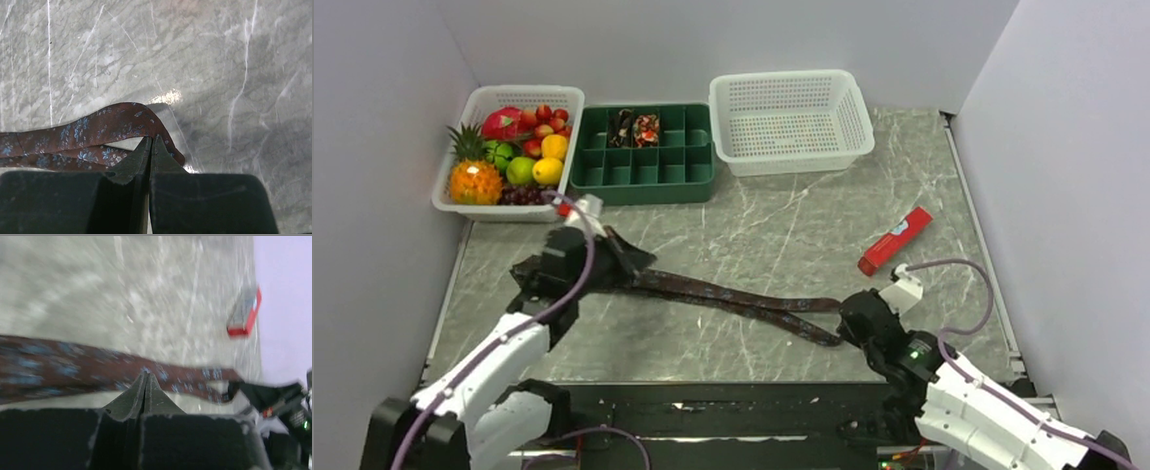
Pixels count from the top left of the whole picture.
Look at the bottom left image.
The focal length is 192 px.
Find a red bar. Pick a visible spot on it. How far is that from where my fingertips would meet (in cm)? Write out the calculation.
Where the fingertips would meet: pixel (147, 376), depth ≈ 14.9 cm
Red bar: pixel (244, 314), depth ≈ 51.2 cm
Forward = object depth − fingertip depth = 51.2 − 14.9 = 36.3 cm
Right of the fingertips ≈ 24.7 cm
Down from the fingertips ≈ -12.4 cm
Straight-line distance = √(forward² + right² + down²) = √(36.3² + 24.7² + (-12.4)²) = 45.6 cm
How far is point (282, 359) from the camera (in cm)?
69.7
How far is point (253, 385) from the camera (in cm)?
42.4
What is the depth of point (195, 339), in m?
0.41
